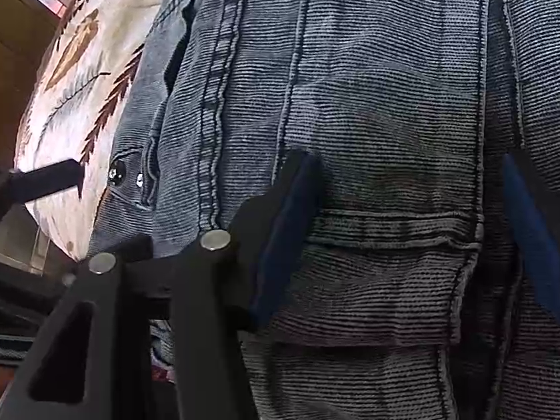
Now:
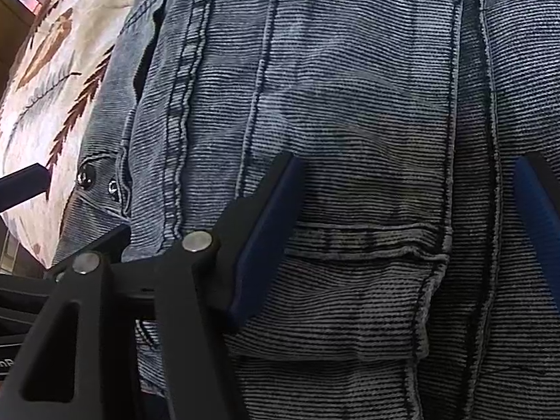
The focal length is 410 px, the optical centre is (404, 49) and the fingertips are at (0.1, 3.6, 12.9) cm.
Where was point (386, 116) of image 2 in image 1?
[417, 105]
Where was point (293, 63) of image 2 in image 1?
[325, 55]
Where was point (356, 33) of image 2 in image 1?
[386, 25]
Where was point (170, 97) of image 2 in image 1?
[203, 91]
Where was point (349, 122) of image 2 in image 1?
[381, 111]
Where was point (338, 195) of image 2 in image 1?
[371, 183]
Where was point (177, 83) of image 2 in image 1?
[211, 77]
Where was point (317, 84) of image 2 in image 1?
[350, 75]
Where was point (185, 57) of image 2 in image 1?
[218, 52]
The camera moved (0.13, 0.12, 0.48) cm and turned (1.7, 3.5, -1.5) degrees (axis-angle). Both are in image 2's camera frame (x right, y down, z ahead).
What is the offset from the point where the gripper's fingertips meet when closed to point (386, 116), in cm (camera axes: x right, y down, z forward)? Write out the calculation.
Same point in image 1: (417, 105)
Lens distortion: small
Corrected for the turn = (417, 105) rotated by (-1.7, -3.5, 1.5) degrees = (390, 117)
Disparity in x = 390 - 386 = 4 px, too small to triangulate
Depth by eye ≈ 12.4 cm
Right of the camera = (x - centre x) × depth / focal length = (386 - 404) × 12.4 / 410 = -0.5 cm
Down from the camera = (y - centre y) × depth / focal length = (116 - 49) × 12.4 / 410 = 2.0 cm
Offset = (right, down, depth) - fingertips = (-0.5, 2.0, 12.4) - (0.1, 3.6, 12.9) = (-0.6, -1.6, -0.5) cm
Between the fingers? maybe
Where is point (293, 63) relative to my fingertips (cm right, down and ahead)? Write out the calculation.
Same point in image 1: (325, 55)
Lens distortion: small
Corrected for the turn = (325, 55) rotated by (-1.7, -3.5, 1.5) degrees = (298, 65)
Disparity in x = 298 - 293 = 5 px, too small to triangulate
Depth by eye ≈ 13.2 cm
Right of the camera = (x - centre x) × depth / focal length = (293 - 404) × 13.2 / 410 = -3.6 cm
Down from the camera = (y - centre y) × depth / focal length = (63 - 49) × 13.2 / 410 = 0.5 cm
Offset = (right, down, depth) - fingertips = (-3.6, 0.5, 13.2) - (0.1, 3.6, 12.9) = (-3.7, -3.1, 0.3) cm
Between the fingers? no
